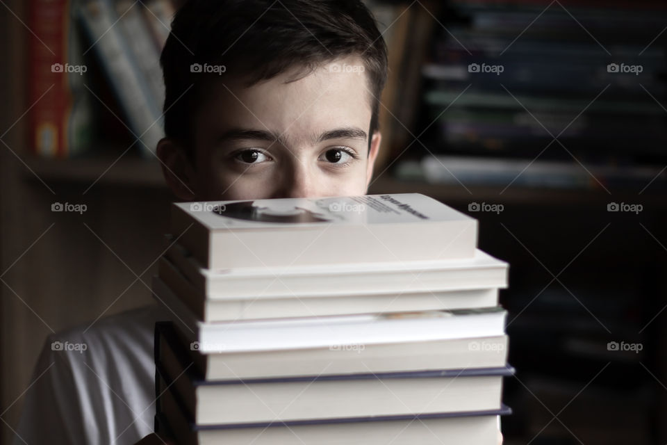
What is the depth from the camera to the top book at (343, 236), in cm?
109.9
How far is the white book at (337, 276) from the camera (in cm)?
108.9
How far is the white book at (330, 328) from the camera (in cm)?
109.2
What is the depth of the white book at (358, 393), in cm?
110.7
